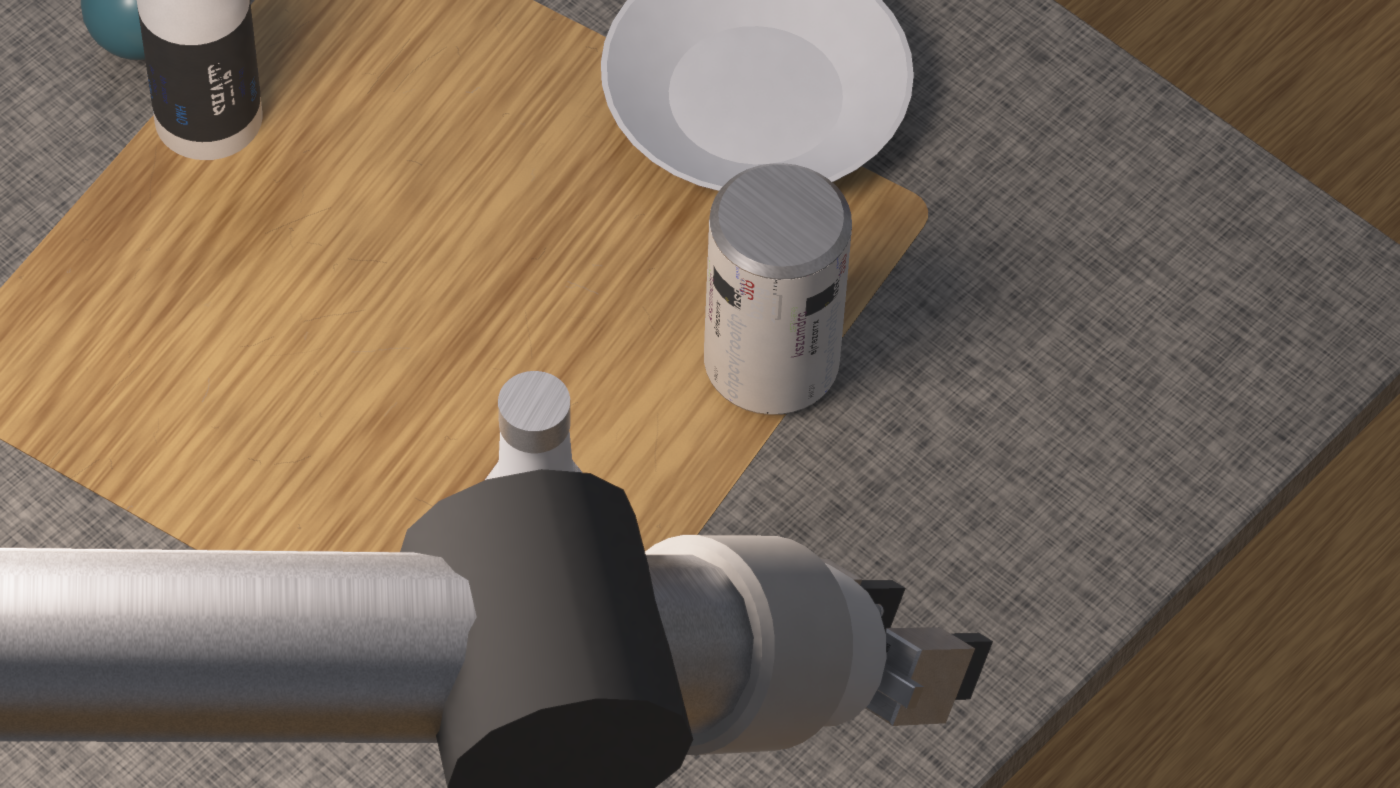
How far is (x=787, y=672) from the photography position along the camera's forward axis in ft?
4.445

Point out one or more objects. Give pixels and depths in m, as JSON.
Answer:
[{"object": "plate", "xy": [756, 83], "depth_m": 2.076}]

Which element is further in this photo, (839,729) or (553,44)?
(553,44)

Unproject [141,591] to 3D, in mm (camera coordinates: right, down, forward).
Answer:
(-174, 62, 1273)

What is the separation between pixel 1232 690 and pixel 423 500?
93.1 cm

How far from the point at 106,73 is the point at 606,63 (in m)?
0.256

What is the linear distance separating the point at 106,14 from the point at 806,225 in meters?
0.397

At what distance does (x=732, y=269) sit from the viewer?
1879mm

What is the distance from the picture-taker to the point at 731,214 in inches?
74.18

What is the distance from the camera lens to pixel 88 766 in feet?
6.093

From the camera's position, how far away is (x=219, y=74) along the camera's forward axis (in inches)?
78.46

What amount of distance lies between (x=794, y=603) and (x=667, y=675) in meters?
0.086

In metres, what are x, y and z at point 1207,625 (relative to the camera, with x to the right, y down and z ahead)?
(0.342, 0.156, 2.746)

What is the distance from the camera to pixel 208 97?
6.577 ft

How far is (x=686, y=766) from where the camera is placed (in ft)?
6.115

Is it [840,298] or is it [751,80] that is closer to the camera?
[840,298]

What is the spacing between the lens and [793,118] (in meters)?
2.064
